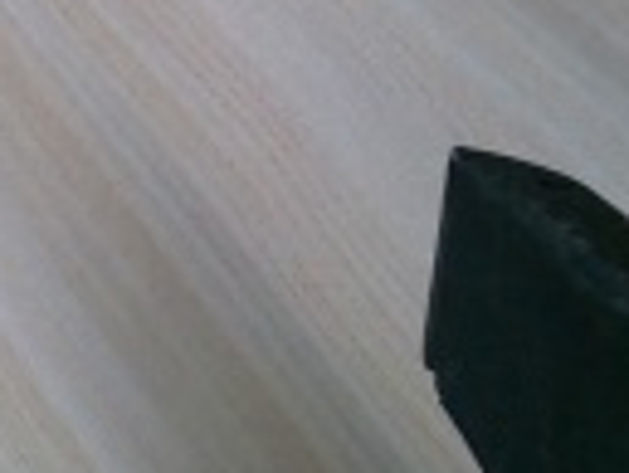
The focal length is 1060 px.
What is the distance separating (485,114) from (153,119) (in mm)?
52

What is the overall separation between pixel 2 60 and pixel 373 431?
0.084 meters

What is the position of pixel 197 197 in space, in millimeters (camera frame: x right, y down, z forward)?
(-19, -6, 170)

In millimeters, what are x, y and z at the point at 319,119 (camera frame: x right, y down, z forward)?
(0, -19, 174)

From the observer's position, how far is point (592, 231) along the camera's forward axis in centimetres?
9.0

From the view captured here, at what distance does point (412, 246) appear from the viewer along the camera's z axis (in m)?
0.169

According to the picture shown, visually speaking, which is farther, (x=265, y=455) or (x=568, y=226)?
(x=265, y=455)

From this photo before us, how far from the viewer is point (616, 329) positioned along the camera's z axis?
3.17 inches

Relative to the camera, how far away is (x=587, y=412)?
0.085 metres

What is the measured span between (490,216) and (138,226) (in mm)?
83

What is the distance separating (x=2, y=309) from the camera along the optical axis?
0.165 metres

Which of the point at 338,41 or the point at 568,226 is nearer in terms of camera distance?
the point at 568,226

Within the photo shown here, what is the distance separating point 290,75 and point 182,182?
2.5 cm

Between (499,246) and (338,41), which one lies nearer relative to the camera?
(499,246)

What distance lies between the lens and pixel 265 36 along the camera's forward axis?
177 mm

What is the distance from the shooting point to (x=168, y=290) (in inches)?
6.56

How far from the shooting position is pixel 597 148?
0.174m

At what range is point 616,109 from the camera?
175 mm

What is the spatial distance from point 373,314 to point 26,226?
0.183 ft

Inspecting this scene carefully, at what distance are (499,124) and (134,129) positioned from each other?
57 millimetres

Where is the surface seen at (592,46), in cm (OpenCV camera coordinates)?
(4.2, -3.0, 17.8)
